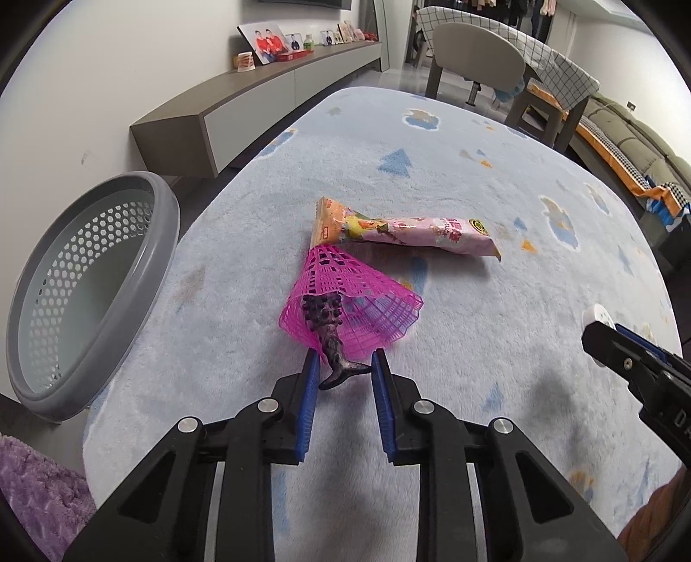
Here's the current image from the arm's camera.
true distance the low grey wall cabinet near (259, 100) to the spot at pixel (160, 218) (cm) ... 75.3
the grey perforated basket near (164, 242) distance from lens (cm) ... 15.5
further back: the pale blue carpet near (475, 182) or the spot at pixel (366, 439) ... pale blue carpet near (475, 182)
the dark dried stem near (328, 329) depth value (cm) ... 12.5
